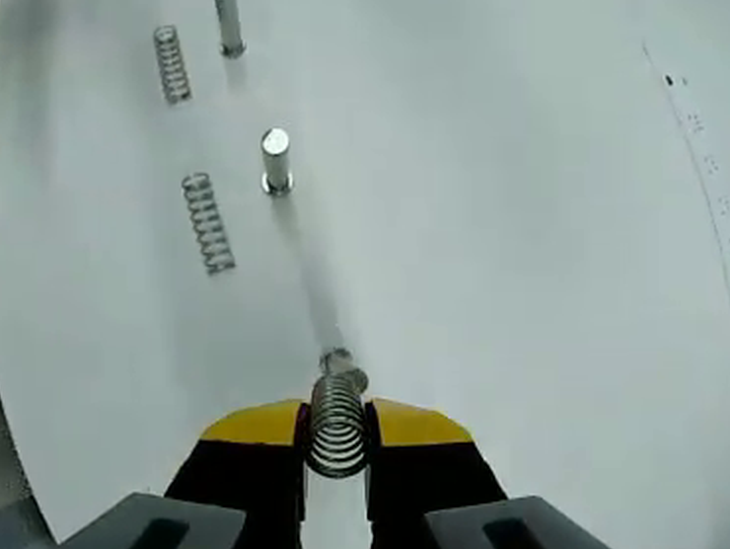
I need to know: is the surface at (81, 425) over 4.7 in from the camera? yep
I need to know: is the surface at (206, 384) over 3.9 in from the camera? yep
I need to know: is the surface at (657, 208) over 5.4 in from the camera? yep
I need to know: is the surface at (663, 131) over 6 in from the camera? yep
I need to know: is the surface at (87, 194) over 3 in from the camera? yep
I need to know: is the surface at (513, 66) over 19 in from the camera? nope
